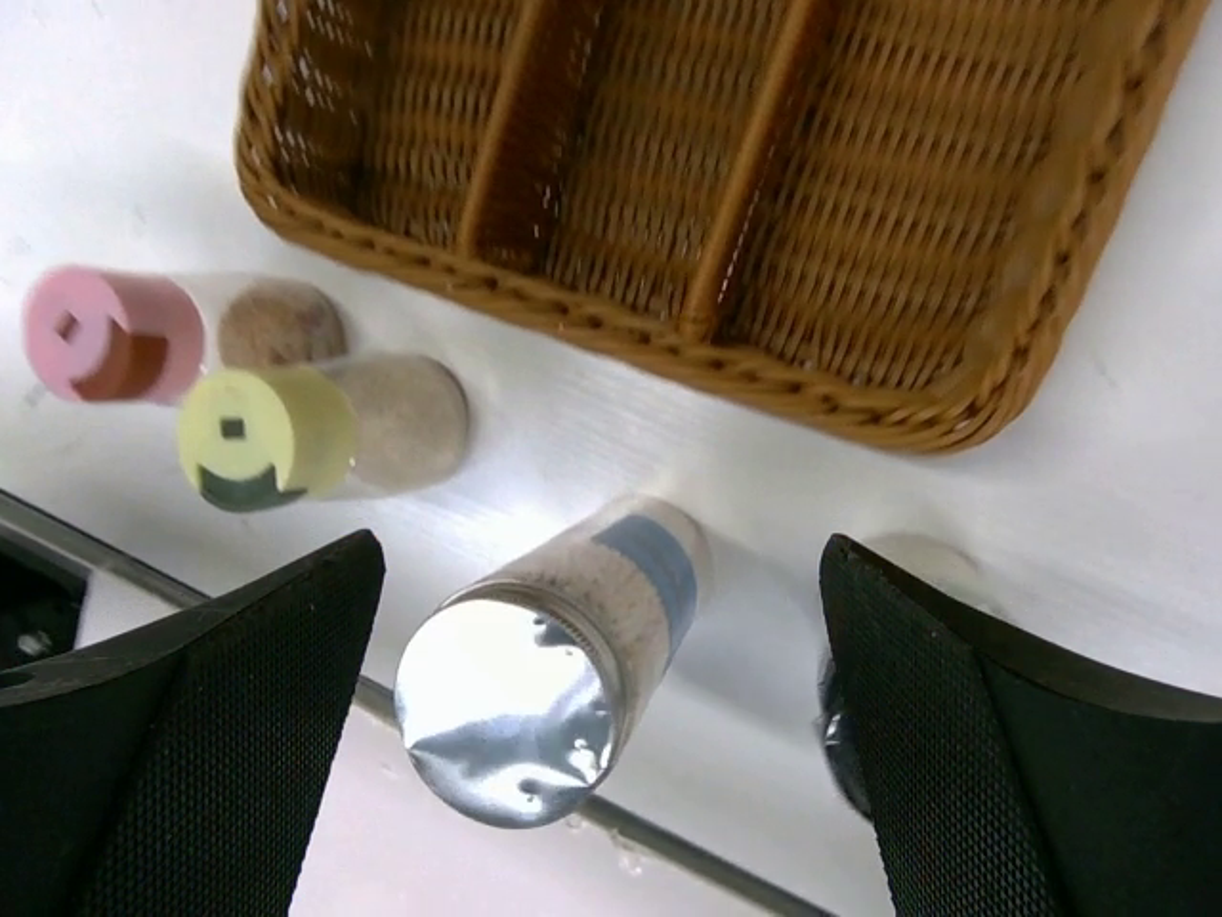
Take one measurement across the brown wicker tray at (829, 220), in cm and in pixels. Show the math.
Actual span ~ 27.8 cm
Opposite edges: (272, 225), (1112, 225)
Apparent span = 1112 - 272 = 840 px
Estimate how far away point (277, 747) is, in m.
0.107
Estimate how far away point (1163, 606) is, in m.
0.268
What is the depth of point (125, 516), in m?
0.387
